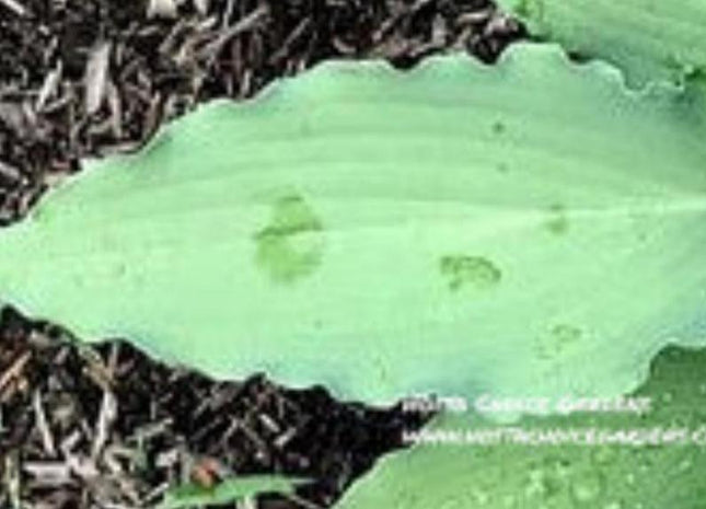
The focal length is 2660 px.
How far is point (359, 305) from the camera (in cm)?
81.2
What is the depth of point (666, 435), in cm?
90.7
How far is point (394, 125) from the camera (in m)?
0.829
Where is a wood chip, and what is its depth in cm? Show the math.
Pixel: (96, 77)
Edges: (90, 114), (103, 42)
Apparent size = sqrt((103 - 90)^2 + (114 - 42)^2) = 73 px
Actual size ≈ 3.1 cm
Distance = focal length * actual size / apparent size = 2660 * 3.1 / 73 = 113.0 cm
